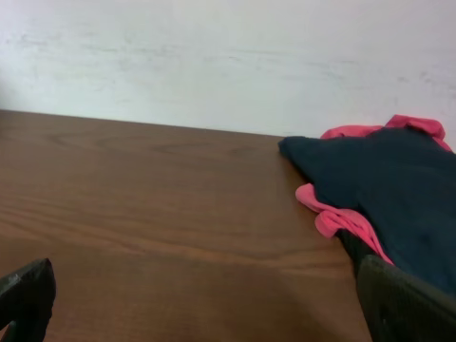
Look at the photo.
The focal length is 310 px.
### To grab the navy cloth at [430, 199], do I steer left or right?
right

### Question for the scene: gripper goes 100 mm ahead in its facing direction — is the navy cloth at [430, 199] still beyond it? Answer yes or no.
yes

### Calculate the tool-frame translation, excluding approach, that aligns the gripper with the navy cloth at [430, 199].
267 mm to the right, 110 mm down

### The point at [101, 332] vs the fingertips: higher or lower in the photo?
lower

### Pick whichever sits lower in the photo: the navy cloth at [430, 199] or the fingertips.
the fingertips

